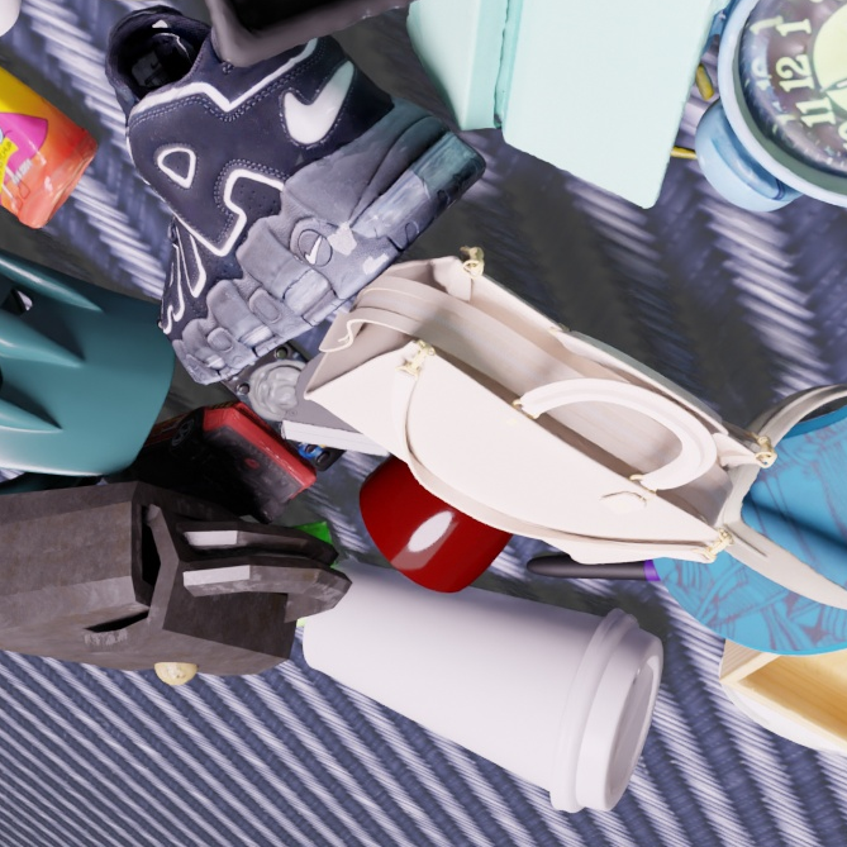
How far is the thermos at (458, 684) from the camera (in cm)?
77.9
